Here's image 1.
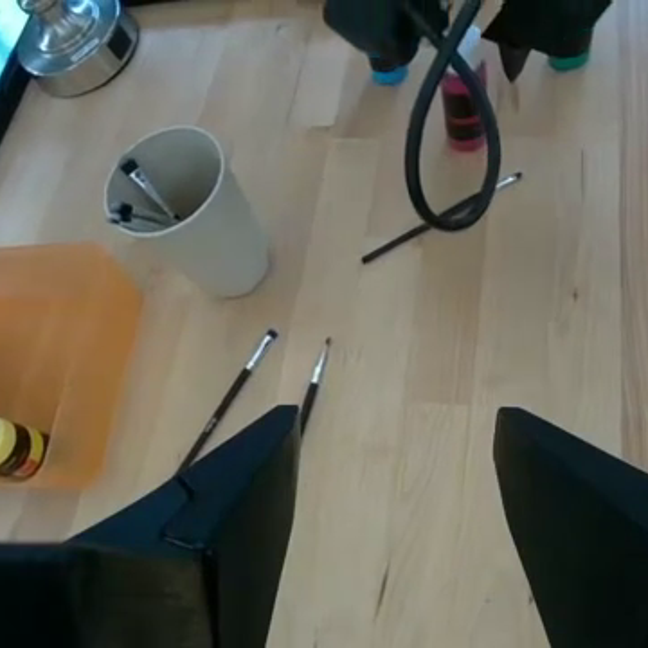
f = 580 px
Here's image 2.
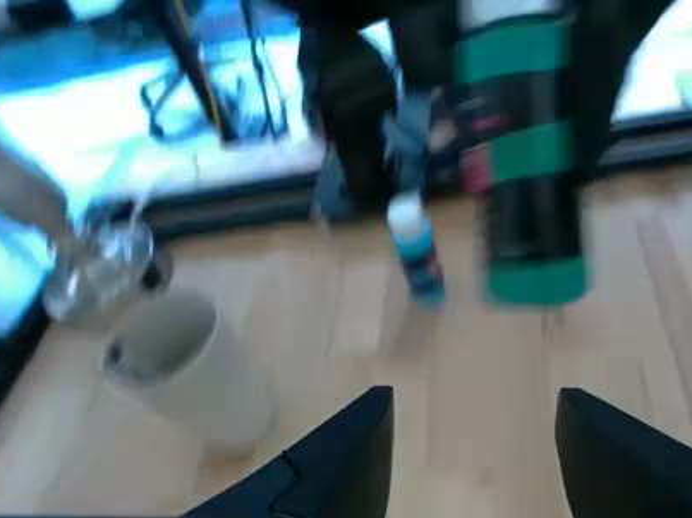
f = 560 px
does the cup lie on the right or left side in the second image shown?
left
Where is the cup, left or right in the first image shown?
left
